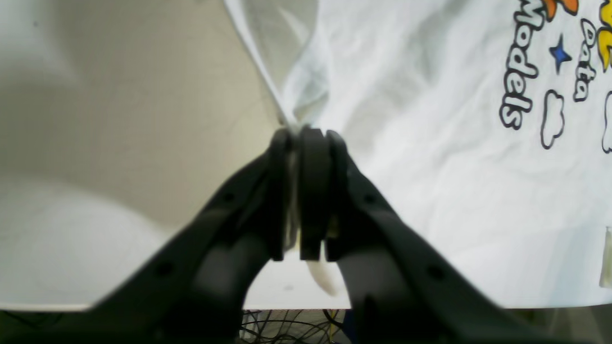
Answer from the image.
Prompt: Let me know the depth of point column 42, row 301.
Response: 119 mm or so.

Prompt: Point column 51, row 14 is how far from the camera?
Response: Roughly 115 mm from the viewpoint.

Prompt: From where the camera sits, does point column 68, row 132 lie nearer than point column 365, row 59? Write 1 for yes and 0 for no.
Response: 1

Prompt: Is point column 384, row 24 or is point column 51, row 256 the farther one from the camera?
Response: Point column 384, row 24, I'd say.

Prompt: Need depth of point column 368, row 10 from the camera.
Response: Close to 157 mm.

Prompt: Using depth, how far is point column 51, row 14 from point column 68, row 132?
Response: Best guess: 46 mm.

